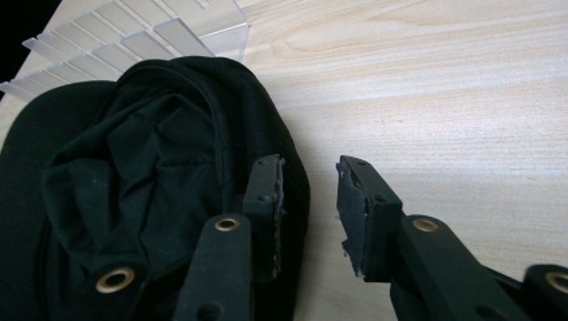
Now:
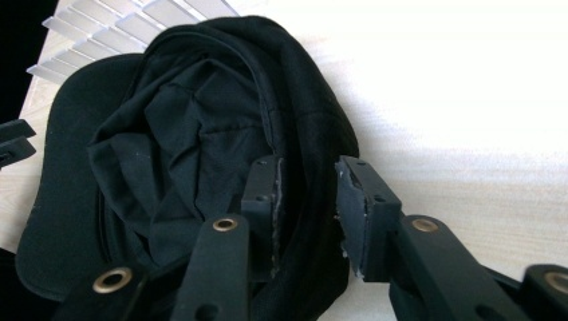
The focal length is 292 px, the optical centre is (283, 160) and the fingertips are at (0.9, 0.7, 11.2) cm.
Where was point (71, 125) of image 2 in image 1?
[29, 145]
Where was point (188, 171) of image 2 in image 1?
[139, 204]
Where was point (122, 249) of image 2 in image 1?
[61, 282]
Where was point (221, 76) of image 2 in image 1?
[186, 111]
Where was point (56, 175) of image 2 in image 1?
[4, 197]
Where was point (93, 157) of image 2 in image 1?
[46, 180]
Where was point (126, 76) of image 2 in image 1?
[95, 102]
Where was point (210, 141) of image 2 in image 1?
[166, 174]
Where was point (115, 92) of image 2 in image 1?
[82, 117]
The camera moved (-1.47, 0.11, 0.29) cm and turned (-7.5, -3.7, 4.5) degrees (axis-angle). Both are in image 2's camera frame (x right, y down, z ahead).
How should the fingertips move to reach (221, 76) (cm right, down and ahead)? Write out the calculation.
In image 1: (186, 111)
Lens distortion: small
Without the rotation = (186, 111) rotated by (7.5, 3.7, -4.5) degrees = (199, 79)
Parallax in x = 199 - 221 = -22 px
Pixels from centre = 199 - 283 = -84 px
Depth = (focal length * move right - pixels from centre * move ahead) / parallax = (292 * (-1.47) - (-84) * 0.29) / (-22) = (-429.24 - (-24.36)) / (-22) = -404.88 / (-22) = 18.4 cm
Right of the camera = (x - centre x) * depth / focal length = (221 - 283) * 18.4 / 292 = -3.9 cm
Down from the camera = (y - centre y) * depth / focal length = (76 - 160) * 18.4 / 292 = -5.3 cm
From the fingertips = (right, down, depth) - fingertips = (-3.9, -5.3, 18.4) - (0.9, 0.7, 11.2) = (-4.8, -6.0, 7.2) cm
Would the fingertips close on that exact spot? no
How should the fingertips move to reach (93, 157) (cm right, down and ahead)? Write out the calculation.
In image 1: (46, 180)
Lens distortion: small
Without the rotation = (46, 180) rotated by (7.5, 3.7, -4.5) degrees = (77, 159)
Parallax in x = 77 - 93 = -16 px
Pixels from centre = 77 - 283 = -206 px
Depth = (focal length * move right - pixels from centre * move ahead) / parallax = (292 * (-1.47) - (-206) * 0.29) / (-16) = (-429.24 - (-59.74)) / (-16) = -369.5 / (-16) = 23.1 cm
Right of the camera ≈ -15.2 cm
Down from the camera ≈ -0.2 cm
From the fingertips = (right, down, depth) - fingertips = (-15.2, -0.2, 23.1) - (0.9, 0.7, 11.2) = (-16.1, -0.9, 11.9) cm
Would the fingertips close on that exact spot? no
